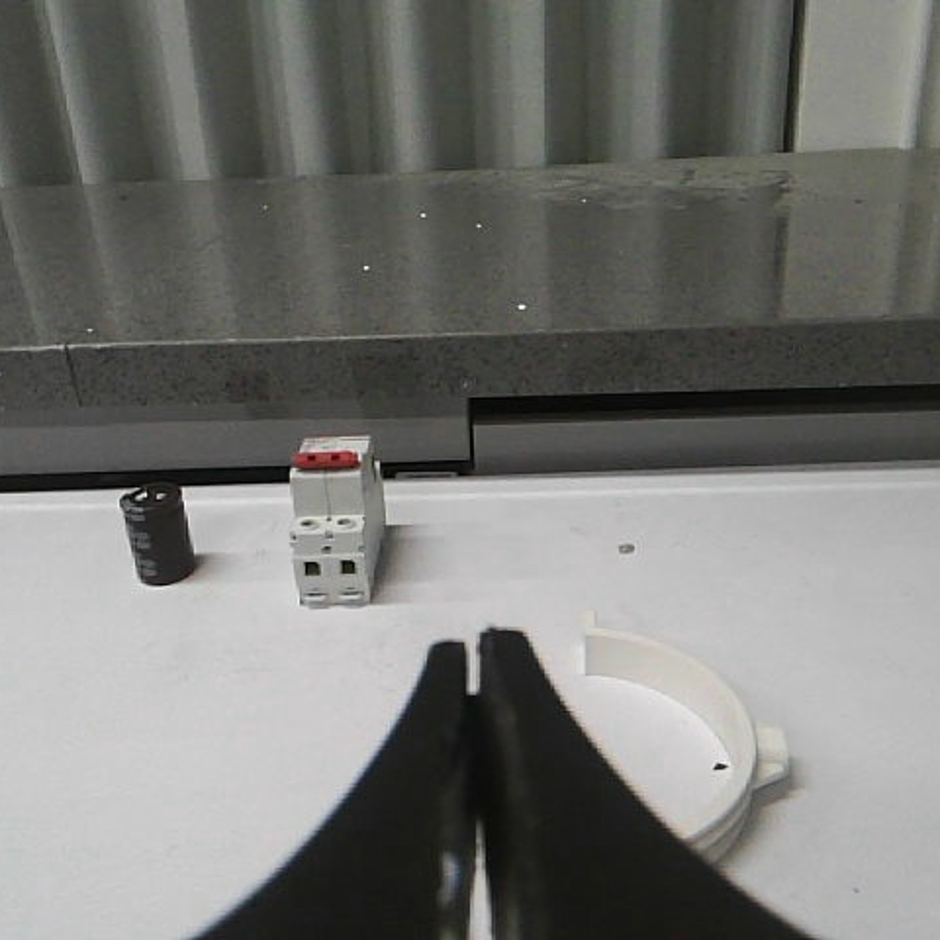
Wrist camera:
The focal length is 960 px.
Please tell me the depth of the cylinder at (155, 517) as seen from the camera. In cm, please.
48.6
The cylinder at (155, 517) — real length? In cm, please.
5.2
